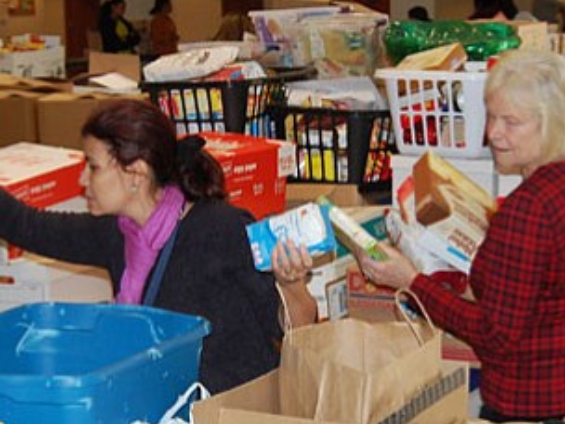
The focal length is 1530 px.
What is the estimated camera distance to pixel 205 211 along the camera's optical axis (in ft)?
10.0

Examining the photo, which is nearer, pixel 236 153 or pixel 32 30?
pixel 236 153

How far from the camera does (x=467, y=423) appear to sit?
2617 mm

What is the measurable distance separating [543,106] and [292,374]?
880 mm

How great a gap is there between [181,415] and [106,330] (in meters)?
0.28

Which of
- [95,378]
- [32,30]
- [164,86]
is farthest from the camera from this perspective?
[32,30]

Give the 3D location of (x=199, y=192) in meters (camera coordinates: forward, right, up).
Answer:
(3.11, -0.17, 0.04)

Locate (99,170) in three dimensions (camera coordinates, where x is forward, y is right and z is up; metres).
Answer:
(3.09, -0.37, 0.08)

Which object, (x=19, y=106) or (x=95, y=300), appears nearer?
(x=95, y=300)

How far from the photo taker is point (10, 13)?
17899mm

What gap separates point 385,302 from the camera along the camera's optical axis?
162 inches

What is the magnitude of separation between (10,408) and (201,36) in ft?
60.2

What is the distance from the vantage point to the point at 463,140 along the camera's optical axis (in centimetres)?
427

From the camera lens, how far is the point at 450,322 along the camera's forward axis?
9.95 ft

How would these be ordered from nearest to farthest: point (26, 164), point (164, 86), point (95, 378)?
point (95, 378) < point (26, 164) < point (164, 86)

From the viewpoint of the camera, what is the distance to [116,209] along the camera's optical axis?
3.10 metres

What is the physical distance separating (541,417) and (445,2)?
1248 cm

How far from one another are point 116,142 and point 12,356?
503mm

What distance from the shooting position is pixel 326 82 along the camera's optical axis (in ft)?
15.9

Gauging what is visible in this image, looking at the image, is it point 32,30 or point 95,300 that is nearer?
point 95,300

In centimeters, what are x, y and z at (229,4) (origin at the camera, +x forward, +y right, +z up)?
(2114, -73, 286)

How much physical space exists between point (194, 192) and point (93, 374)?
2.64 ft

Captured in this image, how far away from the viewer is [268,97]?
483 centimetres
